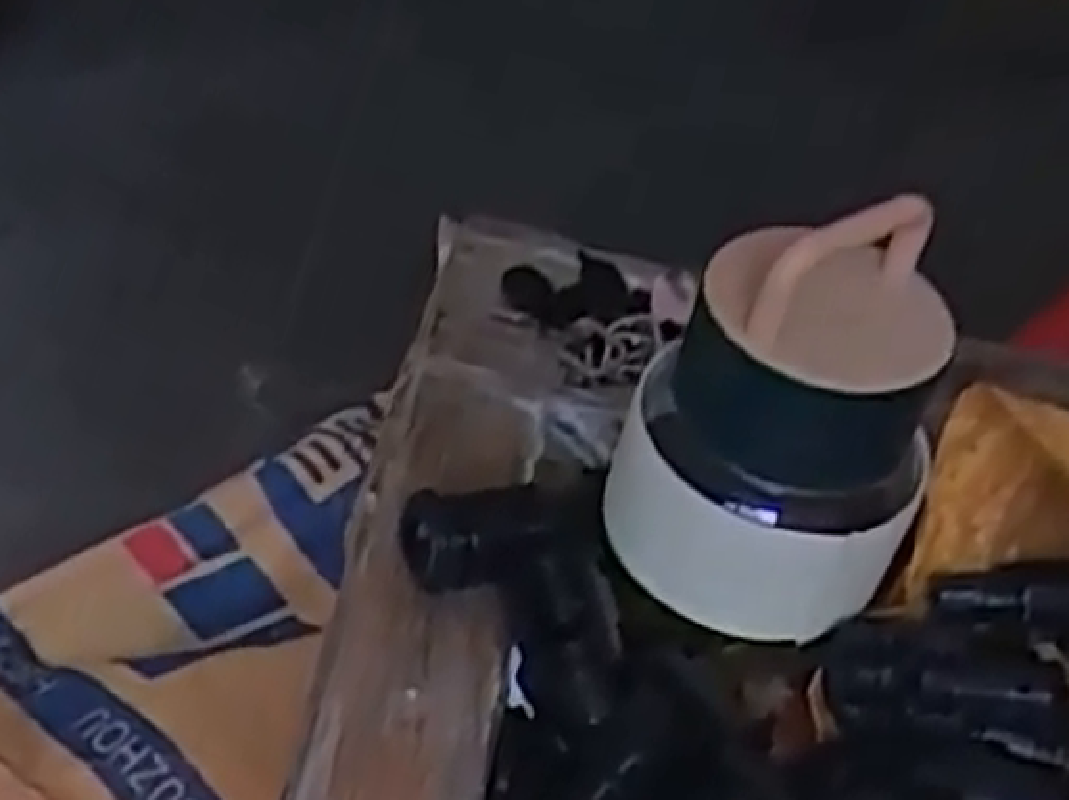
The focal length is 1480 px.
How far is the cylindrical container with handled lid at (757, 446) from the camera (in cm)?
37.9
